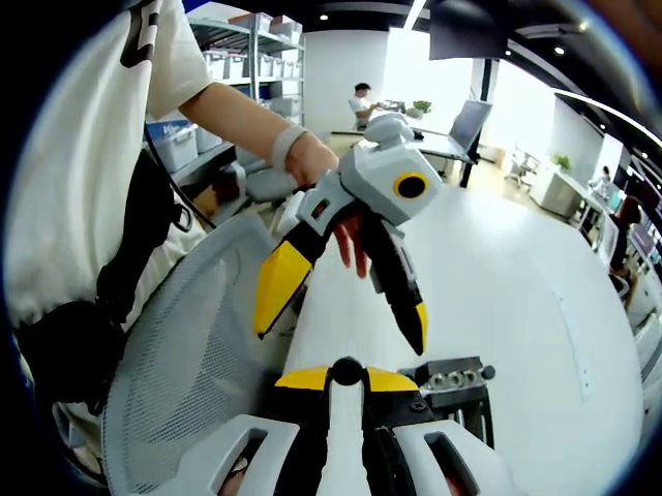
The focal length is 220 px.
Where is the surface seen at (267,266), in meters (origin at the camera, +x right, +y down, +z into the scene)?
(-0.038, 0.002, 0.110)

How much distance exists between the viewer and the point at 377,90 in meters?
3.12

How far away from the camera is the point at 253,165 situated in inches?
60.32

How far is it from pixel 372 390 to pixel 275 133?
0.28 meters

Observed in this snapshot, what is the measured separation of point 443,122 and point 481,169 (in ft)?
3.78

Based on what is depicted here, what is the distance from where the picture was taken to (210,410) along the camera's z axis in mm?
179

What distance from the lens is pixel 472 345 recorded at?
28.1cm

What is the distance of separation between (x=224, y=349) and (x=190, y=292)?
0.272 ft

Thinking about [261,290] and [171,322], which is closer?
[261,290]

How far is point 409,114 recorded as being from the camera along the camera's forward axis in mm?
2367

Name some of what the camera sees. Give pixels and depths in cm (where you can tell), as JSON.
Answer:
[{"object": "small dark rubber stopper", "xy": [347, 370], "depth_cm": 11.2}, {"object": "grey mesh chair", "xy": [198, 352]}]

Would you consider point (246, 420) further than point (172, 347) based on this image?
No

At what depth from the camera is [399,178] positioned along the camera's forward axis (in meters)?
0.15

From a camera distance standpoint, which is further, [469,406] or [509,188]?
[509,188]

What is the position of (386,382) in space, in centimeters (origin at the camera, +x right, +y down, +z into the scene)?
(2.0, 5.3, 8.5)

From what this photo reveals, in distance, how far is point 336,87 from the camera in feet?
10.39

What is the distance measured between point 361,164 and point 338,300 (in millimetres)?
229

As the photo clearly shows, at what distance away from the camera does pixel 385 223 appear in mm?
206
